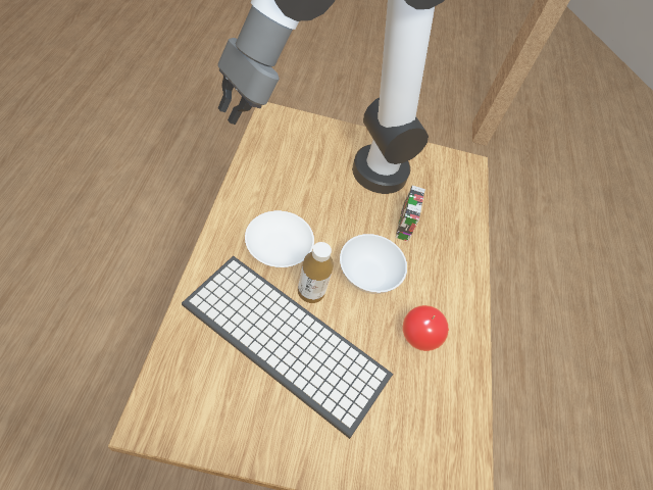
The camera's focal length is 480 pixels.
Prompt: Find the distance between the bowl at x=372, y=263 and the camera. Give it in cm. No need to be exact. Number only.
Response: 95

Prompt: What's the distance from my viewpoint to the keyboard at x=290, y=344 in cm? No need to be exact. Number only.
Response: 81

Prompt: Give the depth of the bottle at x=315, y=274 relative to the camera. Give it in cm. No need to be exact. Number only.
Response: 80

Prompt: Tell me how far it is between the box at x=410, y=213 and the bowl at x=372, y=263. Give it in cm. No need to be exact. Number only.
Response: 12

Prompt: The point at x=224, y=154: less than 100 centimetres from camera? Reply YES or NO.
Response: NO

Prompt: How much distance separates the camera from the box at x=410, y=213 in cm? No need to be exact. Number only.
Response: 94

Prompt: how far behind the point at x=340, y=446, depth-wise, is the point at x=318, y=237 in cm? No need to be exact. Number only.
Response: 22

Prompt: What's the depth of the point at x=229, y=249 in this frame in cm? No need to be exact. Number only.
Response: 92

